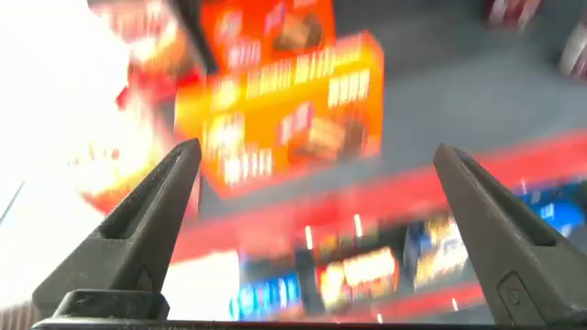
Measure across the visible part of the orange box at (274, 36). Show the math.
Real size ~ 15.6 cm
Edge pixels: (205, 36), (335, 36)
Size in the image = 335 - 205 = 130 px
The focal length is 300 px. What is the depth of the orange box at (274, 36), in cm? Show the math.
Distance = focal length * real size / size in the image = 300 * 15.6 / 130 = 36.0 cm
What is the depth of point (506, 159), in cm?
23.1
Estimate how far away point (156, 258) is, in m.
0.090
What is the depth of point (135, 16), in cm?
30.7
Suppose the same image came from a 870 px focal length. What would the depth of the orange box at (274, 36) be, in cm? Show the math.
Distance = focal length * real size / size in the image = 870 * 15.6 / 130 = 104.4 cm
